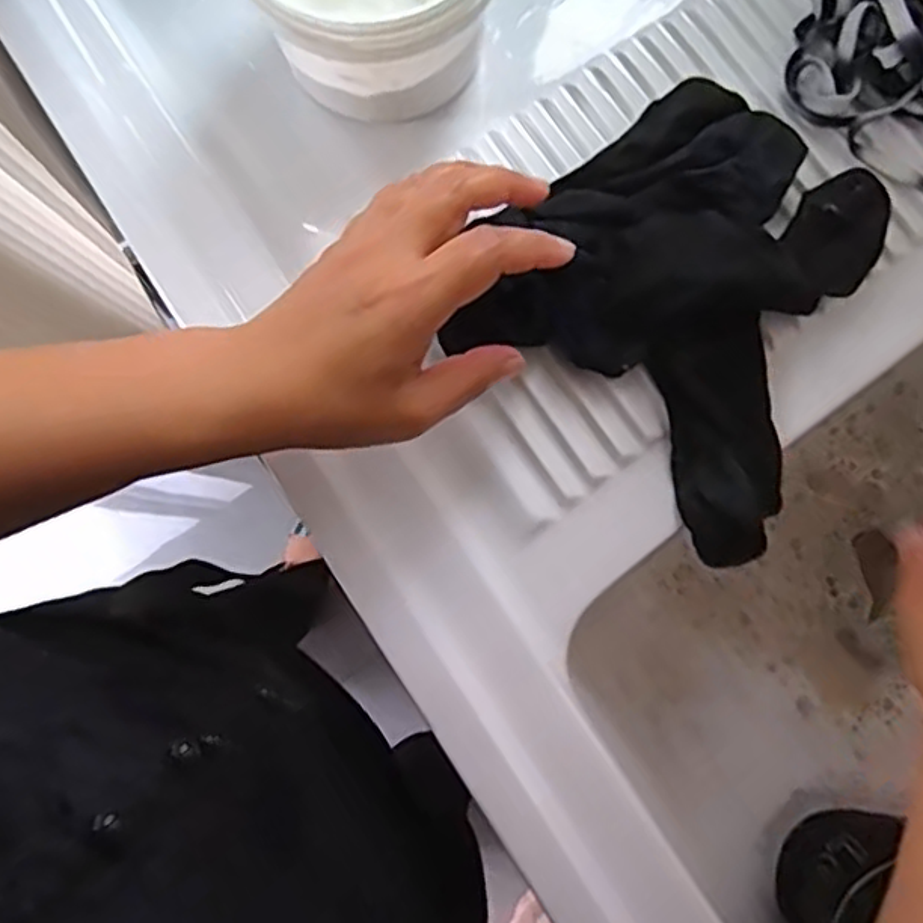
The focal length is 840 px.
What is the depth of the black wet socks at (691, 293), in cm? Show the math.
Edge pixels: (882, 182), (681, 523)
Physical size ≈ 19.4 cm
Apparent size = √((882 - 681)² + (523 - 182)²) = 396 px
Depth = focal length · physical size / apparent size = 840 · 19.4 / 396 = 41.2 cm
